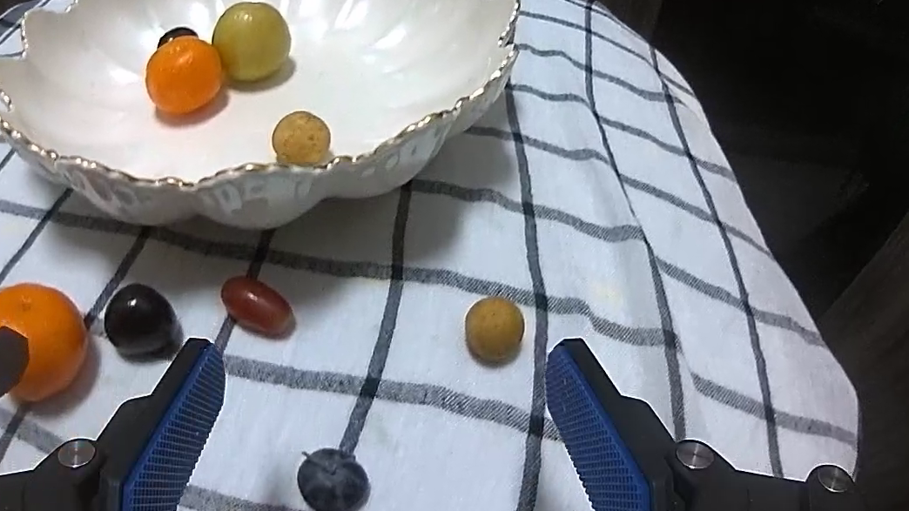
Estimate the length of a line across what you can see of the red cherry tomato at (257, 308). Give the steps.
True span ≈ 3.2 cm
Edge pixels: (221, 288), (294, 329)
Span in the image = √((294 − 221)² + (329 − 288)²) = 84 px
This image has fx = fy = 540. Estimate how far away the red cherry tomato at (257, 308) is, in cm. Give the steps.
Distance from the camera = focal length × true span ÷ span in the image = 540 × 3.2 ÷ 84 = 20.6 cm
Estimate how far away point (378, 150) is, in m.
0.180
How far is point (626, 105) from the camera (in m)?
0.305
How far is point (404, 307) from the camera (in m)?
0.207
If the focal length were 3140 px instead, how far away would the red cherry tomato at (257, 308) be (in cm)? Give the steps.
Distance from the camera = focal length × true span ÷ span in the image = 3140 × 3.2 ÷ 84 = 119.6 cm
